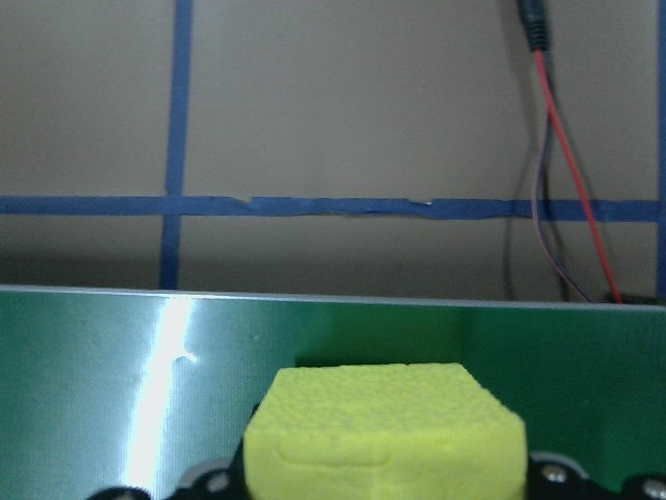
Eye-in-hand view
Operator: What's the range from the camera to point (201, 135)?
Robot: 0.249 metres
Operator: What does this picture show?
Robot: A yellow-green block sits close to the camera in front of a shiny green surface, with blue tape lines and thin wires on a pale surface beyond.
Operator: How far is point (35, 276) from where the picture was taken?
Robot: 0.259 metres
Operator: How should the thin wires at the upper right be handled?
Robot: Move them gently and avoid pulling on them, so they don't come loose from the connector.
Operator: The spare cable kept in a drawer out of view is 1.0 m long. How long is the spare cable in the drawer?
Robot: 1.0 m
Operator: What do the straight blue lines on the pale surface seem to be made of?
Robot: Adhesive tape
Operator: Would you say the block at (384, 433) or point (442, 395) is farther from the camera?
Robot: point (442, 395)
